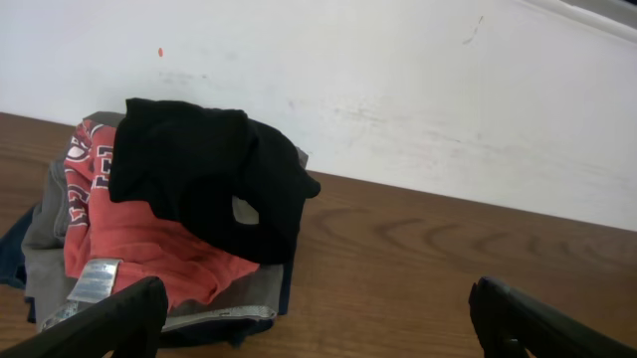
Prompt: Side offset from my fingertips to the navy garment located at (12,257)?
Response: About 319 mm left, I think.

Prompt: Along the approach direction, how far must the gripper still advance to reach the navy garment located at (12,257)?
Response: 190 mm or so.

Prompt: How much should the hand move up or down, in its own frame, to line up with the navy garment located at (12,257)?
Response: Move 146 mm down.

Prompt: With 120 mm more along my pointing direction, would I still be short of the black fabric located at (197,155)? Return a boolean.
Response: True

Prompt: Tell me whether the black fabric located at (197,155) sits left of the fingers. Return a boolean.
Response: True

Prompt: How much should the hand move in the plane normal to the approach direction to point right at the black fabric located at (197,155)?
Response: Go 102 mm left and 28 mm down.

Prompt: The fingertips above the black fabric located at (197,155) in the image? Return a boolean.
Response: False.

